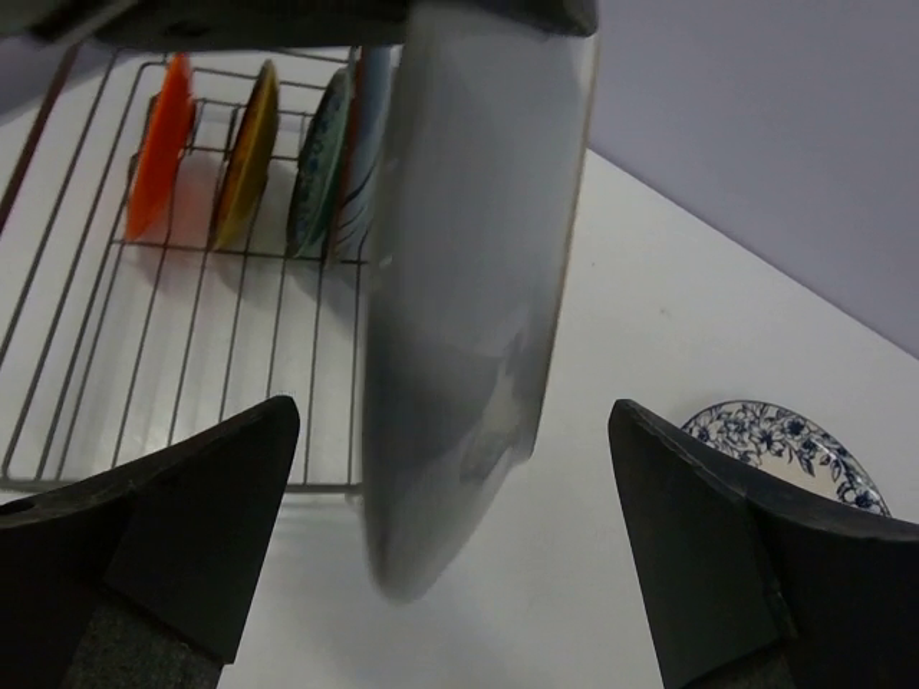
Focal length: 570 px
**Question:** Please report the left/right offset of the rack at (138, 343) from the gripper. I need it in cm. A rough figure will do.
**Answer:** Should be 25 centimetres left.

**Question:** Compute the distance from the fingertips to the blue-floral plate at (761, 434). I need it in cm. A rough figure will do.
**Answer:** 44 centimetres from the fingertips.

**Question:** Forward gap along the tool axis between gripper tips and the rack at (138, 343)? I need it in cm. A rough figure will do.
**Answer:** About 19 centimetres, forward only.

